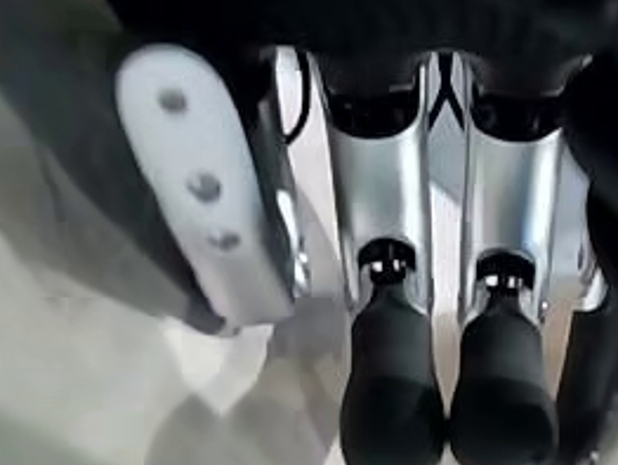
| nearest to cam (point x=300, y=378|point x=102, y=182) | Point x=102, y=182. |
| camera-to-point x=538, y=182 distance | 12.5 centimeters. |
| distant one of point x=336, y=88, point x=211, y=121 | Point x=336, y=88. |
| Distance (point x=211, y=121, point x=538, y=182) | 5.9 centimeters. |
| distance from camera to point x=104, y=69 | 12.6 centimeters. |
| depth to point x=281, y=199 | 10.8 centimeters. |
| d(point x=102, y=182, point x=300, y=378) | 5.2 centimeters. |
